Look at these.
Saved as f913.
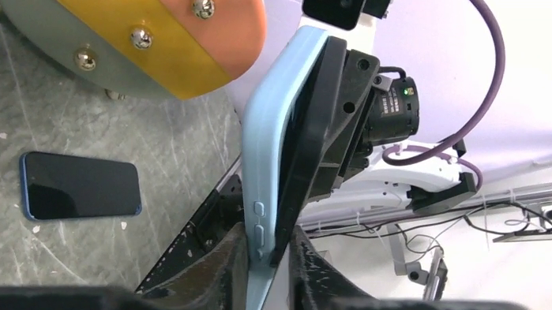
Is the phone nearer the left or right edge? left
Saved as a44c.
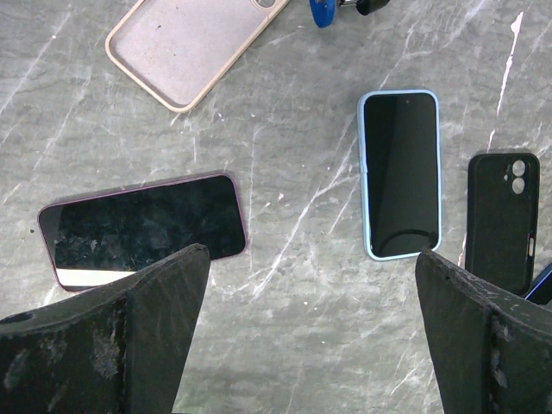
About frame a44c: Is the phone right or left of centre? right
